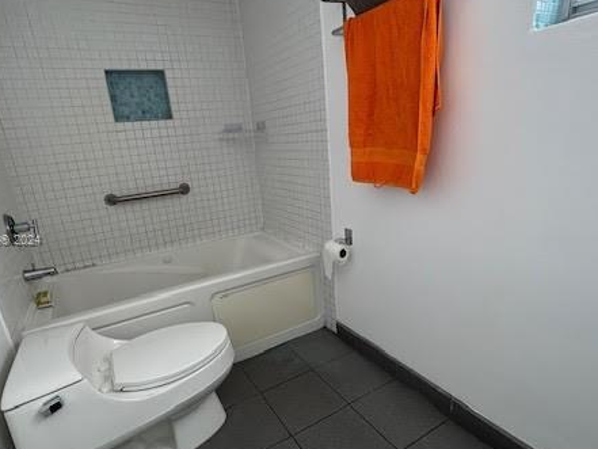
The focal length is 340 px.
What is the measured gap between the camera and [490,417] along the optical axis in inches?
50.0

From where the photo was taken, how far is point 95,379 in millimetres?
1176

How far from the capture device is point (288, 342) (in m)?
2.02

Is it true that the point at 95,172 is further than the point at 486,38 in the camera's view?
Yes

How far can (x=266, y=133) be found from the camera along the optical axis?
2373mm

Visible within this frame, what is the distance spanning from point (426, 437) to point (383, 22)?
5.09 feet

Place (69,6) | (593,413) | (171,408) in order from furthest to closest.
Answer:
(69,6), (171,408), (593,413)

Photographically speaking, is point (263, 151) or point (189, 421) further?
point (263, 151)

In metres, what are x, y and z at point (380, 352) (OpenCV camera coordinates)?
(0.41, 0.66, 1.73)

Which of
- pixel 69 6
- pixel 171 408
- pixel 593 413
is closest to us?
pixel 593 413

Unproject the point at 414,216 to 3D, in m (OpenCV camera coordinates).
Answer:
(0.46, -0.03, 1.41)

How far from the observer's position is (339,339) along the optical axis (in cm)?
202

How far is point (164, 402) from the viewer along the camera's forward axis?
1.17m

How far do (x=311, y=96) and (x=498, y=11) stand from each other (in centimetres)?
96

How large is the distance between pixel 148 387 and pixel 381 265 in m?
1.10

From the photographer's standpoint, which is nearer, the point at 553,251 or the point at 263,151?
the point at 553,251

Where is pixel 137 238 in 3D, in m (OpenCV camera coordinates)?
(-1.10, 0.10, 2.28)

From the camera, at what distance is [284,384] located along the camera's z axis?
1.67 meters

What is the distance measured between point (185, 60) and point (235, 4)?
0.52 meters

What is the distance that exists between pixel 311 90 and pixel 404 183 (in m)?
0.84

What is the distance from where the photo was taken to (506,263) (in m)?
1.13

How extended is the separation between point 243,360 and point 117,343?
2.31ft

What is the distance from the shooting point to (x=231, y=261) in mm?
2521
